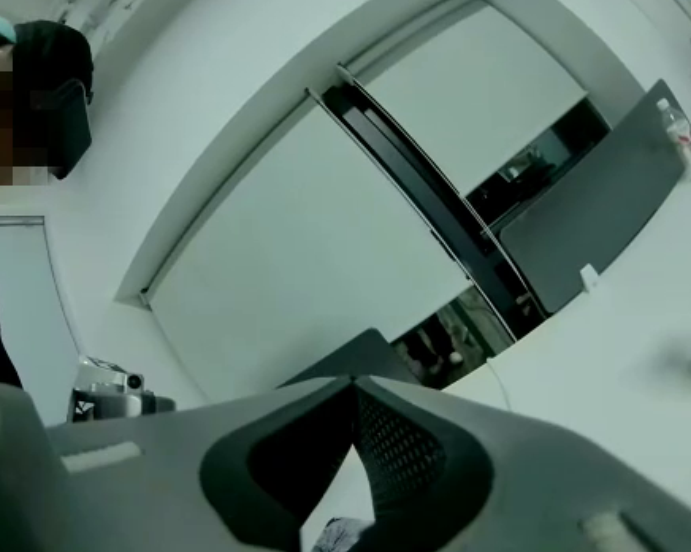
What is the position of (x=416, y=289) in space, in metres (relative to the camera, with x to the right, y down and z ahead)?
(0.212, 0.042, 0.703)

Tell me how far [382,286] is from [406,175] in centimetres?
36.2

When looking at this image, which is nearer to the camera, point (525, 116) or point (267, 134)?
point (525, 116)

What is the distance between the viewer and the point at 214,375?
0.988 metres

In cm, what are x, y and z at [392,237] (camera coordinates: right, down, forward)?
(14.0, -11.7, 70.4)

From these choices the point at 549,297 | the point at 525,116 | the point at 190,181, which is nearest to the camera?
the point at 549,297

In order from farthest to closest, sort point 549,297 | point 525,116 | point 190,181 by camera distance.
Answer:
point 190,181 > point 525,116 > point 549,297

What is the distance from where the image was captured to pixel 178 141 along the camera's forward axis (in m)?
0.726

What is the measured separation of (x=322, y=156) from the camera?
732 millimetres

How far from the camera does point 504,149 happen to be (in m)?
0.606

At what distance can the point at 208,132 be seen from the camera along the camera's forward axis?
680 mm

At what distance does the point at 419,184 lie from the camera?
0.705 m

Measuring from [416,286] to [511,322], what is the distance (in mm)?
343

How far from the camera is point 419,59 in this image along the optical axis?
63.0 centimetres

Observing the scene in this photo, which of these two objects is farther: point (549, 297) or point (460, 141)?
point (460, 141)

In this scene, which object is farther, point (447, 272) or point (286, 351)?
point (286, 351)

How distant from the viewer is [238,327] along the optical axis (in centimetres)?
90.6

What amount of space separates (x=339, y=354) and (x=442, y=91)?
2.864ft

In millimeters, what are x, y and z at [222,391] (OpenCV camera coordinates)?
(-563, 527, 988)

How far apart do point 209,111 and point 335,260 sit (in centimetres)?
68.6

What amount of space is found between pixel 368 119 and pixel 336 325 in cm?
70.9

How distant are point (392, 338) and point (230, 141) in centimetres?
86.0

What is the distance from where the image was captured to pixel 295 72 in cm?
61.9
